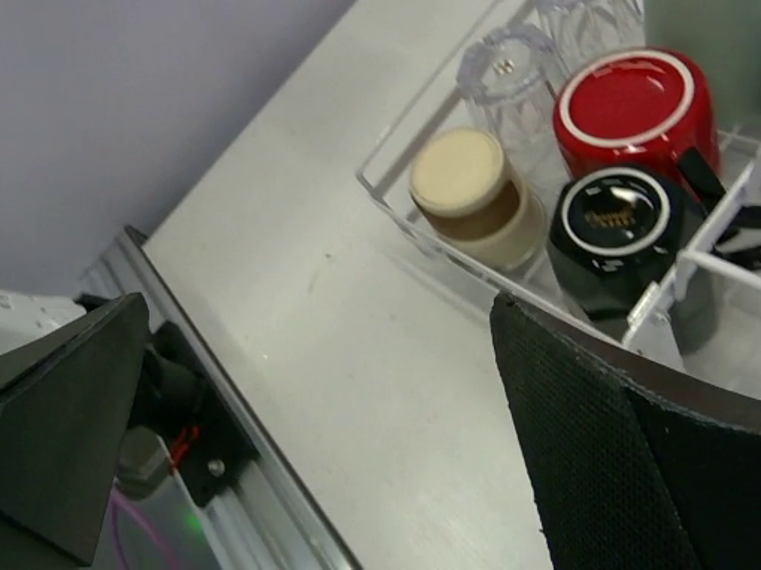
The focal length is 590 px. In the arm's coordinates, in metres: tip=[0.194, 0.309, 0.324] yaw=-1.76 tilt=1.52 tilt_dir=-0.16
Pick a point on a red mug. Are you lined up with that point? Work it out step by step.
Red mug: pixel (634, 108)
Where the gripper would land if it went straight down: (585, 501)
Offset right in the picture ~ 0.099 m
Offset up in the picture ~ 0.169 m
Picture right, in the arm's axes = (cos(yaw), sin(yaw)) = (cos(-1.76), sin(-1.76)) = (-0.188, -0.982)
Picture up, in the arm's axes = (-sin(yaw), cos(yaw)) = (0.982, -0.188)
Move = offset right * picture right + offset up * picture up = 0.099 * (-0.188, -0.982) + 0.169 * (0.982, -0.188) = (0.147, -0.129) m
New position = tip + move = (0.194, 0.309) + (0.147, -0.129) = (0.341, 0.180) m
Length of the move = sqrt(0.147**2 + (-0.129)**2) = 0.196 m
Lined up (within 0.02 m)? 0.196 >= 0.02, so no
